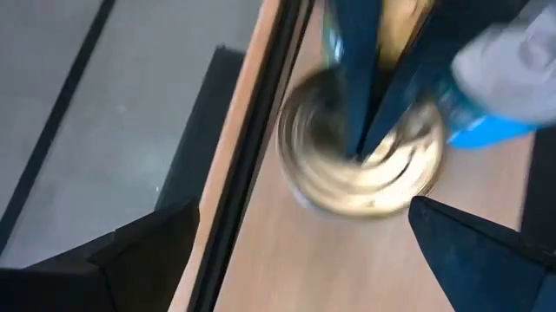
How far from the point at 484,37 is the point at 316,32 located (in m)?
0.12

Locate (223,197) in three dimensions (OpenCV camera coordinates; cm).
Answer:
(-4.7, 3.1, 23.1)

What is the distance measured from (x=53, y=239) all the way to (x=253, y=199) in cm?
128.4

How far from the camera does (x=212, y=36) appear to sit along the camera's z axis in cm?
122.3

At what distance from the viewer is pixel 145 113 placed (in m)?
1.18

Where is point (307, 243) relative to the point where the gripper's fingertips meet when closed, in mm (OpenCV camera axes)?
(10, 44, 101)

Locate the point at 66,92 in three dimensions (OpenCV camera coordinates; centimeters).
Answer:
(-94.7, -29.6, 123.0)

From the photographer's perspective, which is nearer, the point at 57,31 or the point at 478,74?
the point at 478,74

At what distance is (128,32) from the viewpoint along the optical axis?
1261mm

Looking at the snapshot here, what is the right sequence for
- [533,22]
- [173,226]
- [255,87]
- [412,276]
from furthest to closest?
[255,87] > [412,276] > [533,22] > [173,226]

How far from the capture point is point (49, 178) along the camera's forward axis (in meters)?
1.16

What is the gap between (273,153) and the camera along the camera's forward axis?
0.743 feet

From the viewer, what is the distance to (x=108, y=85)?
1220 mm

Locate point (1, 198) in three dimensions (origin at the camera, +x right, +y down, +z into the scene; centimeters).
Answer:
(-116.0, 16.6, 115.8)

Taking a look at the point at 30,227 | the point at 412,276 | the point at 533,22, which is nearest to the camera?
the point at 533,22

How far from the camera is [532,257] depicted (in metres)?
0.06

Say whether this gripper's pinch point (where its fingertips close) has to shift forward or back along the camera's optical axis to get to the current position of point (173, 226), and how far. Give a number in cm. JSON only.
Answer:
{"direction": "back", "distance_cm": 2.5}

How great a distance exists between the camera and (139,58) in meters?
1.23

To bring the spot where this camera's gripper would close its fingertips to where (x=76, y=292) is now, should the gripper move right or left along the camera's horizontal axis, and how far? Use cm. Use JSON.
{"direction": "left", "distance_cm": 4.7}

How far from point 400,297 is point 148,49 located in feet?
4.48

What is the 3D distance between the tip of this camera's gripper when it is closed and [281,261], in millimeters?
116

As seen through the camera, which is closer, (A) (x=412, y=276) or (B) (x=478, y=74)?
(B) (x=478, y=74)

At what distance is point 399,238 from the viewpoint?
0.21m

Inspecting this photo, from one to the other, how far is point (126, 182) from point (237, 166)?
107.0 cm

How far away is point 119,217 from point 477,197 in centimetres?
120.8
